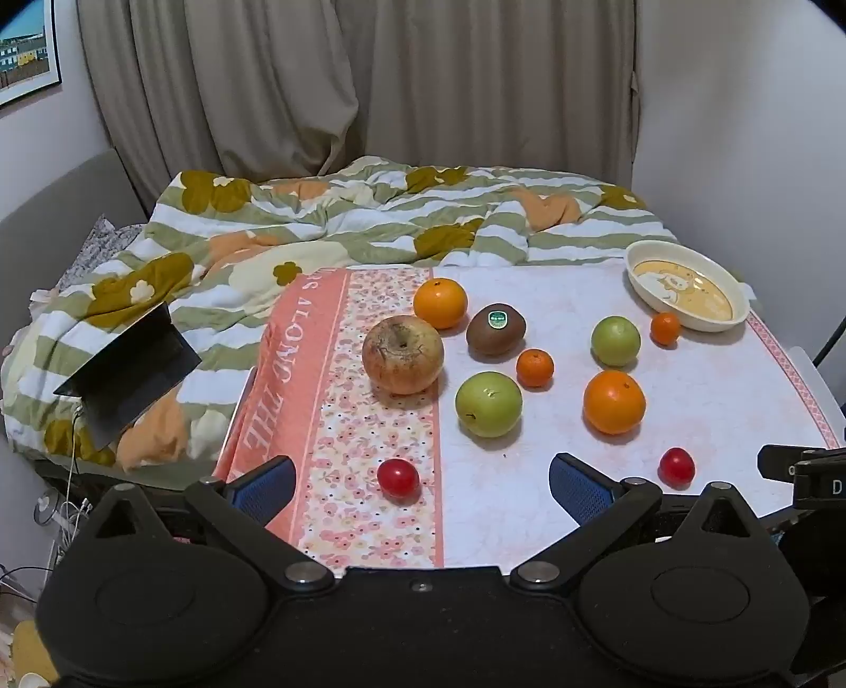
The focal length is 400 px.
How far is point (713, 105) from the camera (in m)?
0.724
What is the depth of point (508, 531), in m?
0.268
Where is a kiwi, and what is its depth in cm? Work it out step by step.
Position in the image: (497, 326)
Edges: (473, 350), (516, 310)
Span in the image = √((516 - 473)² + (350 - 310)²) = 59 px
Real span ≈ 5.9 cm
Distance = focal length × real span / span in the image = 400 × 5.9 / 59 = 40.0 cm
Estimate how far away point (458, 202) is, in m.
1.080
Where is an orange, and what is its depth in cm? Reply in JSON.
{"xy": [615, 402], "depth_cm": 29.9}
